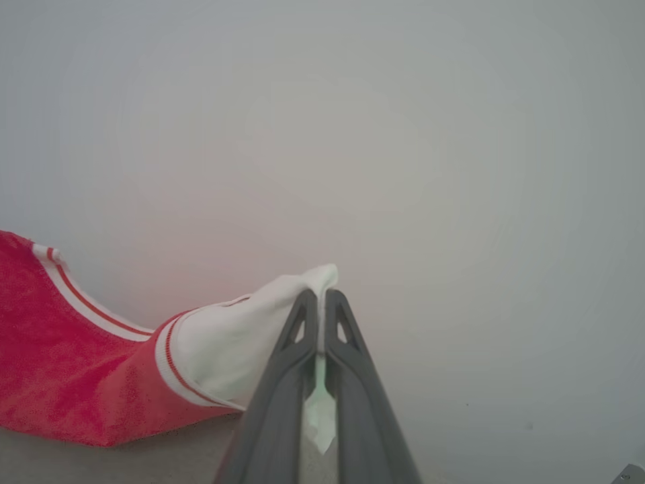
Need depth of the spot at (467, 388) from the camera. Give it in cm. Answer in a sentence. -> The spot at (467, 388) lies at roughly 31.7 cm from the camera.
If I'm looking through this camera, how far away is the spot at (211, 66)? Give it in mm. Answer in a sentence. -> The spot at (211, 66) has a depth from the camera of 275 mm.
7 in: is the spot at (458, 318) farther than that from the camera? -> yes
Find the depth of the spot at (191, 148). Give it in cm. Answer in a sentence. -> The range from the camera to the spot at (191, 148) is 31.4 cm.
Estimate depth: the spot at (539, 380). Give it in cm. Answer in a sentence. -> The z-distance from the camera to the spot at (539, 380) is 29.3 cm.
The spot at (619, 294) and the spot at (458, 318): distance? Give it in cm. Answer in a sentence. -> A string stretched from the spot at (619, 294) to the spot at (458, 318) would measure 11.8 cm.
